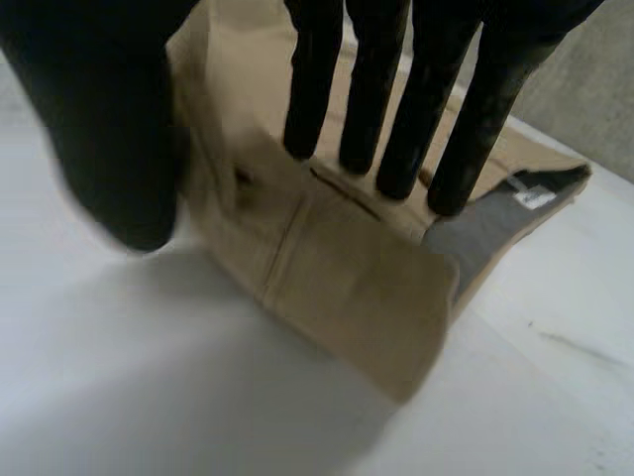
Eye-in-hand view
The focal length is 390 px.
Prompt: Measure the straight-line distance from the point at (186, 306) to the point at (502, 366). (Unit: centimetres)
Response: 12.1 cm

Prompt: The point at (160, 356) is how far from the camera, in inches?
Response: 4.6 in

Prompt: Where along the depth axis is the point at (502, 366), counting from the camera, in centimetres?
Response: 15.0 cm

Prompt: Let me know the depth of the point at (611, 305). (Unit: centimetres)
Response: 21.6 cm

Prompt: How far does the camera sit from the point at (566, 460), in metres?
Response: 0.126 m

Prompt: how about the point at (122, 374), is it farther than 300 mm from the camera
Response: No

